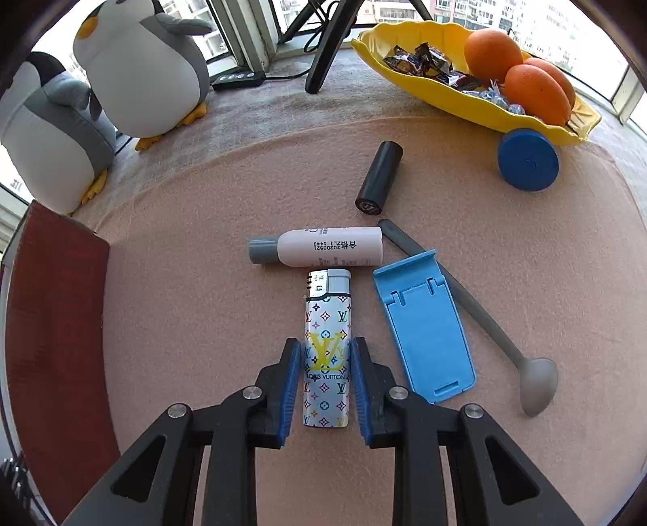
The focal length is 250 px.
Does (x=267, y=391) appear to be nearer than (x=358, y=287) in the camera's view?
Yes

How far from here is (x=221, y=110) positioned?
7.98 inches

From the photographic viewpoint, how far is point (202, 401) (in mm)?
128

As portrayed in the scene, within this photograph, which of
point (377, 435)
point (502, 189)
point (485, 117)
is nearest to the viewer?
point (377, 435)

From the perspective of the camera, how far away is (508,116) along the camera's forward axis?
0.329ft

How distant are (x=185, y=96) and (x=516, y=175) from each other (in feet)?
1.004

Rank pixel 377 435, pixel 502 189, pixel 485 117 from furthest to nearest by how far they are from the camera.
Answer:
pixel 502 189, pixel 485 117, pixel 377 435

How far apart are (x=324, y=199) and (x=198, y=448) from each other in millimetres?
147

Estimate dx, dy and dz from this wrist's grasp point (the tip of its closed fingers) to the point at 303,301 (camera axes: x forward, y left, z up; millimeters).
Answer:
(7, 13, 26)

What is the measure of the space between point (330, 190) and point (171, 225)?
0.125 m

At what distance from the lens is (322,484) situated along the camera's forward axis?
0.351 ft

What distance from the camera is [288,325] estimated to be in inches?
5.28

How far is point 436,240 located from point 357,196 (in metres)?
0.053

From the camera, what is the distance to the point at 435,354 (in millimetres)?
115

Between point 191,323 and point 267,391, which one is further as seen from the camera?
point 191,323

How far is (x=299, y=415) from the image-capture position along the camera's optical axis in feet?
0.394

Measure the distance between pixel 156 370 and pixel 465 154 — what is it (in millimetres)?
273

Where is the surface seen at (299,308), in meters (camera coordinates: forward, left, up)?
(0.136, 0.014, -0.015)

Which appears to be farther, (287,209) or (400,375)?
(287,209)

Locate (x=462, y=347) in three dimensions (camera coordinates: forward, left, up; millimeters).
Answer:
(113, -72, -34)

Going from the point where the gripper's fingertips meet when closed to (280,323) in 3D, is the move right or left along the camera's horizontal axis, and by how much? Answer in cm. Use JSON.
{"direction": "left", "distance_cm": 2.5}

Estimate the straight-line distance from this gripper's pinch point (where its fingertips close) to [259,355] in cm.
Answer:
3.7

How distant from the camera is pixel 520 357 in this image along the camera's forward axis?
10.7 cm

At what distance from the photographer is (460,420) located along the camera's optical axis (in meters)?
0.064

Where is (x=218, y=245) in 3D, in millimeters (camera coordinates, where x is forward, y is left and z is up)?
(154, 70, 24)

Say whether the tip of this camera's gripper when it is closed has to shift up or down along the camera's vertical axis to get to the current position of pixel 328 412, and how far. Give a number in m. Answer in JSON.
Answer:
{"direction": "down", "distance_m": 0.027}

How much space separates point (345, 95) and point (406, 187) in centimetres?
12.1
